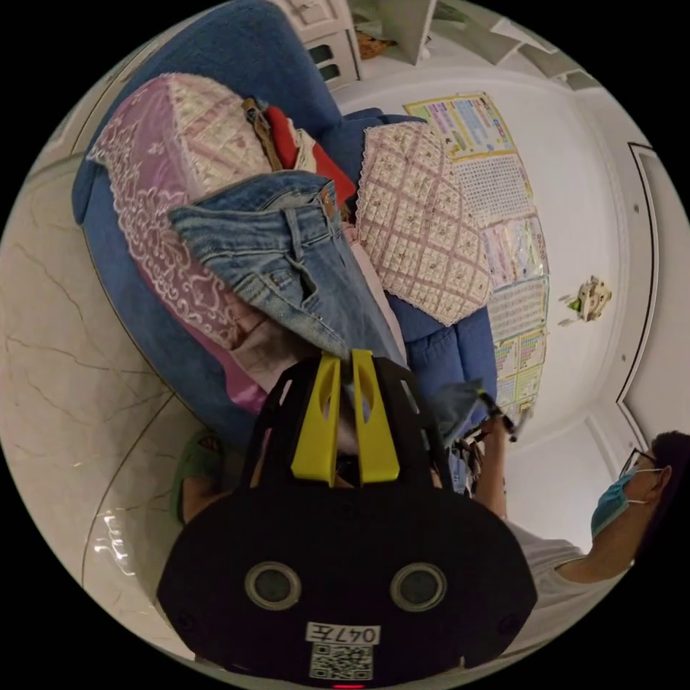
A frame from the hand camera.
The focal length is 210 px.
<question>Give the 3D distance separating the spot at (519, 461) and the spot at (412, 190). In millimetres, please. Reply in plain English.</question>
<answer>They're about 4028 mm apart.</answer>
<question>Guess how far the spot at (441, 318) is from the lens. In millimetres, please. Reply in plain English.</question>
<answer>Looks like 1031 mm.</answer>
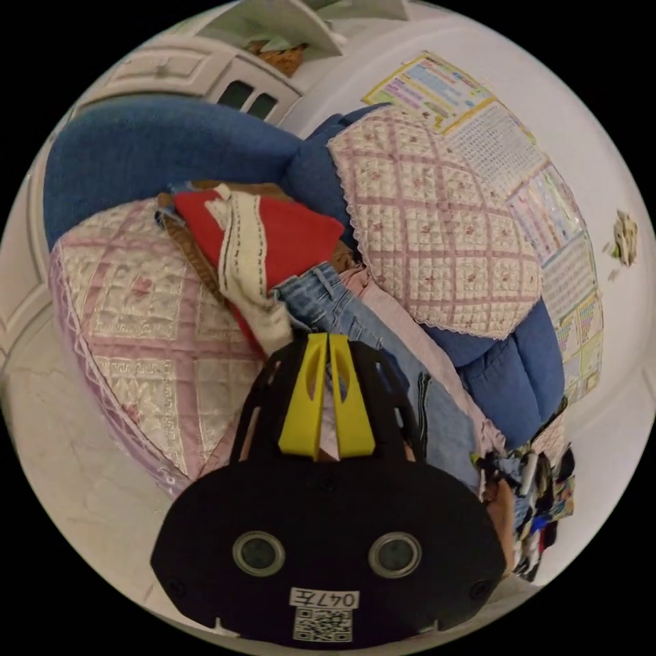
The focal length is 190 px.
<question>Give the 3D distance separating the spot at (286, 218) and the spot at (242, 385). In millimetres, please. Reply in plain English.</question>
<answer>They're about 368 mm apart.</answer>
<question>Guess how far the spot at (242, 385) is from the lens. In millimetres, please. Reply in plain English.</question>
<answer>Looks like 245 mm.</answer>
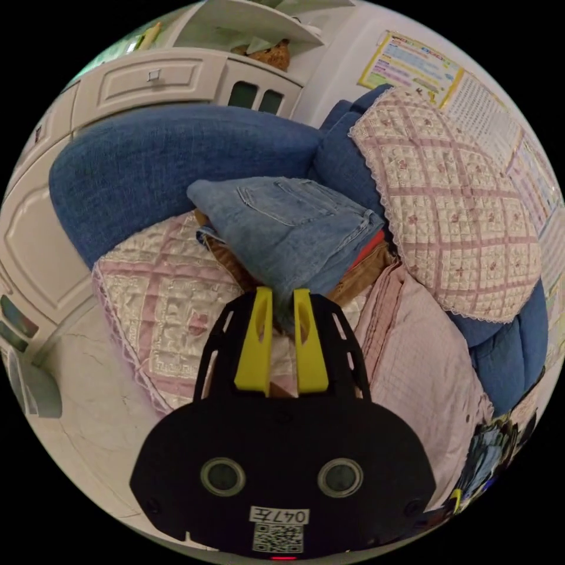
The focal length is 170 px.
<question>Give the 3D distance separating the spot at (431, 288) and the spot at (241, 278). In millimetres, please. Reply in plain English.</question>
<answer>They're about 660 mm apart.</answer>
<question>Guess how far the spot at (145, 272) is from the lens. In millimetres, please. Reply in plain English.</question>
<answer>Looks like 235 mm.</answer>
